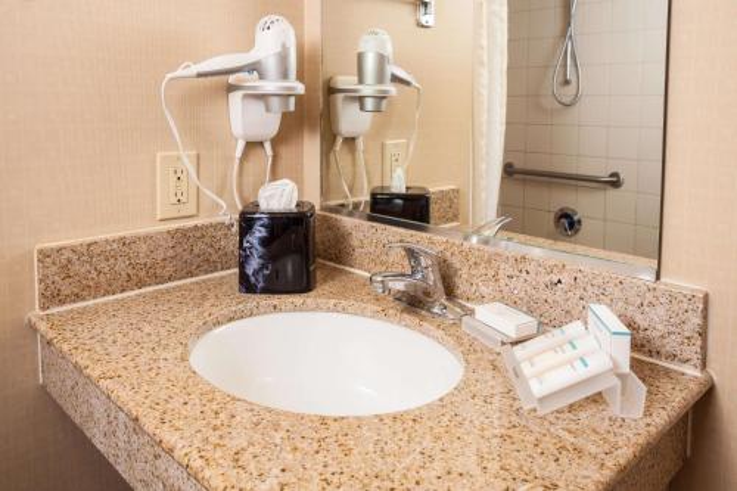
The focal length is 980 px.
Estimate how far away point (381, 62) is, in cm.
161.3
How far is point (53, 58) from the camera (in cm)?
140.7
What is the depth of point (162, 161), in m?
1.537
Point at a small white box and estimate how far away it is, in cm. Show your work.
Position in the image: (610, 335)
Edge pixels: (594, 304), (628, 372)
Size in pixels = √((628 − 594)² + (372 − 304)²) = 76 px
Real size ≈ 9.0 cm
Depth = focal length × real size ÷ size in pixels = 980 × 9.0 ÷ 76 = 116.1 cm
